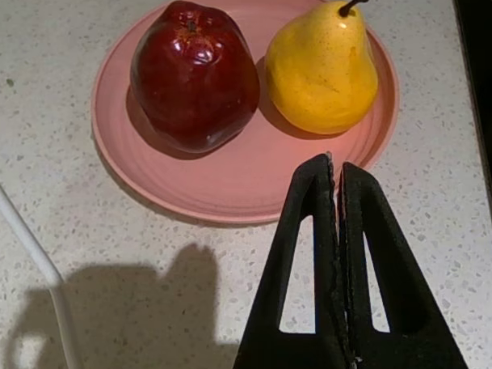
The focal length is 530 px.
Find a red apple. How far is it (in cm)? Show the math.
Location: (192, 69)
Edges: (159, 17), (231, 137)
Apparent span = √((231 − 159)² + (137 − 17)²) = 140 px
Actual span ≈ 7.4 cm
Depth = focal length × actual span ÷ apparent span = 530 × 7.4 ÷ 140 = 28.0 cm
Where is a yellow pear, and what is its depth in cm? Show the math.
Location: (321, 75)
Edges: (314, 8), (327, 133)
Apparent span = √((327 − 314)² + (133 − 8)²) = 126 px
Actual span ≈ 7.2 cm
Depth = focal length × actual span ÷ apparent span = 530 × 7.2 ÷ 126 = 30.3 cm
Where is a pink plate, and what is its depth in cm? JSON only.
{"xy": [221, 186], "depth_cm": 31.6}
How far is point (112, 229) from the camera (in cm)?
30.7
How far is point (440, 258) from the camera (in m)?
0.31
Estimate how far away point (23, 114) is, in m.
0.34
